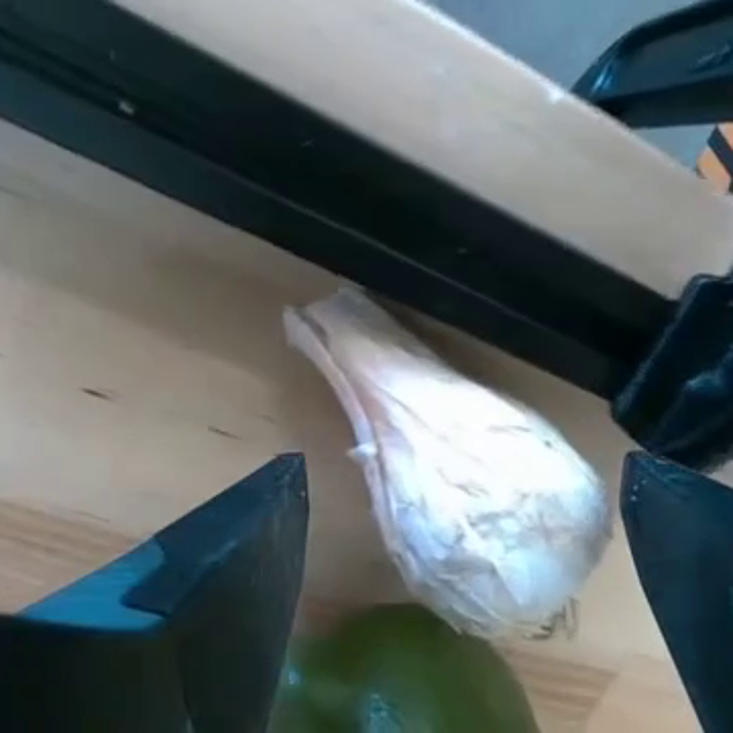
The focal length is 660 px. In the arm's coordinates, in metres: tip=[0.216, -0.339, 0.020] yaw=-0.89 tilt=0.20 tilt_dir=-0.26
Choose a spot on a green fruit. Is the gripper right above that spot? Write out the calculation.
Green fruit: pixel (404, 668)
Going straight down, the gripper lands at: (480, 480)
Error right in the image ≈ -0.012 m
Error up in the image ≈ -0.039 m
Image right, in the arm's axes = (cos(yaw), sin(yaw)) = (cos(-0.89), sin(-0.89)) = (0.629, -0.777)
Image up, in the arm's axes = (-sin(yaw), cos(yaw)) = (0.777, 0.629)
Move = error right × image right + error up × image up = -0.012 × (0.629, -0.777) + (-0.039) × (0.777, 0.629) = (-0.038, -0.015) m
Target = tip + move = (0.216, -0.339) + (-0.038, -0.015) = (0.178, -0.354) m
Distance to move = √((-0.038)² + (-0.015)²) = 0.041 m
Lined up (within 0.02 m)? 0.041 ≥ 0.02, so no
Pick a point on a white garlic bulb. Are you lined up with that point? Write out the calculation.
White garlic bulb: pixel (463, 489)
Going straight down, the gripper lands at: (480, 480)
Error right in the image ≈ -0.005 m
Error up in the image ≈ 0.003 m
Image right, in the arm's axes = (cos(yaw), sin(yaw)) = (cos(-0.89), sin(-0.89)) = (0.629, -0.777)
Image up, in the arm's axes = (-sin(yaw), cos(yaw)) = (0.777, 0.629)
Move = error right × image right + error up × image up = -0.005 × (0.629, -0.777) + 0.003 × (0.777, 0.629) = (-0.001, 0.006) m
Target = tip + move = (0.216, -0.339) + (-0.001, 0.006) = (0.215, -0.333) m
Distance to move = √((-0.001)² + 0.006²) = 0.006 m
Lined up (within 0.02 m)? 0.006 < 0.02, so yes
